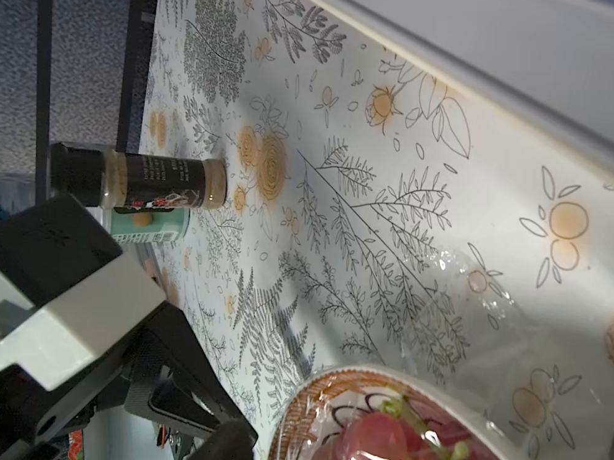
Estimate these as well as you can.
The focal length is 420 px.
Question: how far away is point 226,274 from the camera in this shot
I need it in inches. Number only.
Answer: 14.6

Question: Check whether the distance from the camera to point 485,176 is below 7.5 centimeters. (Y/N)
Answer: N

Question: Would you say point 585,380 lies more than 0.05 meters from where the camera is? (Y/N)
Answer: Y

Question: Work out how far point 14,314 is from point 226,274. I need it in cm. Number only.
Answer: 22.8

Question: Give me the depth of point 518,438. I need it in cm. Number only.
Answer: 13.3

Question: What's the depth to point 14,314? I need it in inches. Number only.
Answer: 5.7

